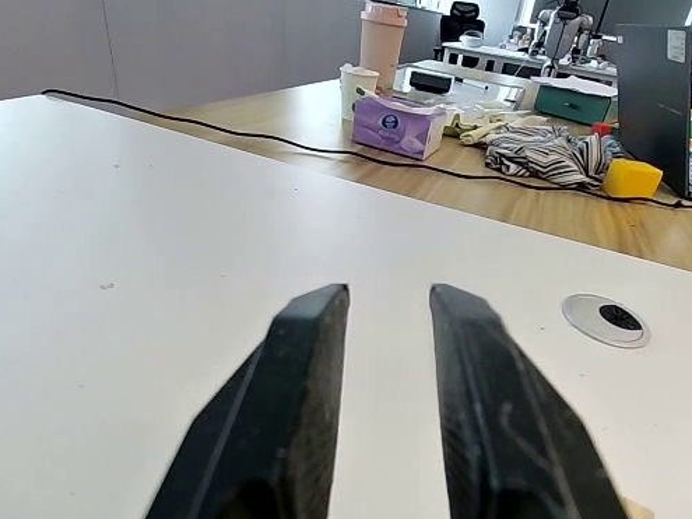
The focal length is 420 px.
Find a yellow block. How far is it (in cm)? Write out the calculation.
Pixel: (628, 179)
Endpoints: (629, 196), (636, 160)
Apparent size = √((636 - 629)² + (196 - 160)²) = 37 px
True size ≈ 4.8 cm
Distance from the camera = focal length · true size / apparent size = 420 · 4.8 / 37 = 54.5 cm
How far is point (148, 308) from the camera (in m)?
0.249
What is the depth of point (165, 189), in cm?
38.2
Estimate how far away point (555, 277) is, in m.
0.338
